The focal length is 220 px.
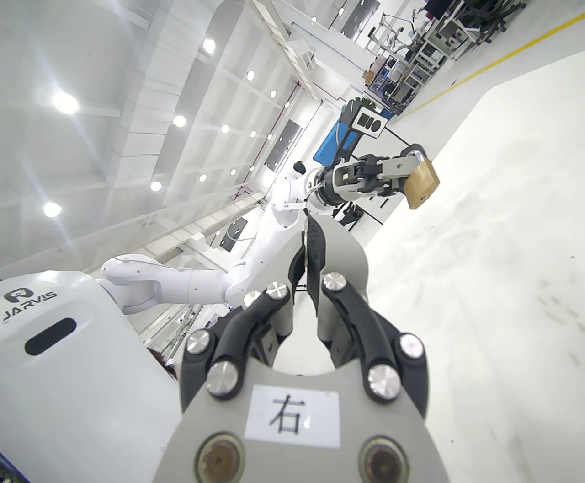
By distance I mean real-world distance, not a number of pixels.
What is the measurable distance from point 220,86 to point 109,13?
1944 mm

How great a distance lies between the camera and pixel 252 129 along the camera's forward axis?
17.940ft

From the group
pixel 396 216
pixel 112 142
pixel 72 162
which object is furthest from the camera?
pixel 112 142

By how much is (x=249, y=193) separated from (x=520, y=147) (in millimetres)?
6254

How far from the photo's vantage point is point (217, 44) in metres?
3.294

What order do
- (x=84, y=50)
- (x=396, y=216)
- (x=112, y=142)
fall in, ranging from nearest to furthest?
(x=396, y=216) → (x=84, y=50) → (x=112, y=142)

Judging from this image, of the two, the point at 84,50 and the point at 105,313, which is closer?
the point at 105,313

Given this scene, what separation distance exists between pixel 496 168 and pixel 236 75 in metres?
4.865

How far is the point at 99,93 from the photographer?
8.161 ft

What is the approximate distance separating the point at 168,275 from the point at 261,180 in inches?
231.15

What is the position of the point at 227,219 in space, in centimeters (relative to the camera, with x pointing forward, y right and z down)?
(591.2, -186.5, -23.6)

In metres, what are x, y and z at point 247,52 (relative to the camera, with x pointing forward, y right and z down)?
(3.921, -0.931, -3.199)

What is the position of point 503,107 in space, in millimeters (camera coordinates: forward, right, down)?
(385, 378, -220)

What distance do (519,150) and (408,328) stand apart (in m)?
0.285

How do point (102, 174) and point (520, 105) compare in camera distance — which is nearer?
point (520, 105)

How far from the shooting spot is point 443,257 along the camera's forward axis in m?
0.314

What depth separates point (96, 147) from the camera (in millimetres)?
2842

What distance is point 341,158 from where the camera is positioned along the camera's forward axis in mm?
355

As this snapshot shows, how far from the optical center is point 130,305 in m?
0.456

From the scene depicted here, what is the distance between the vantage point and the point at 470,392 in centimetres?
17.6

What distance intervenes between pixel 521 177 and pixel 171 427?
0.580 meters

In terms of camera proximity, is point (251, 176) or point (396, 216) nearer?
point (396, 216)

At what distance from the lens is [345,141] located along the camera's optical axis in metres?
0.345
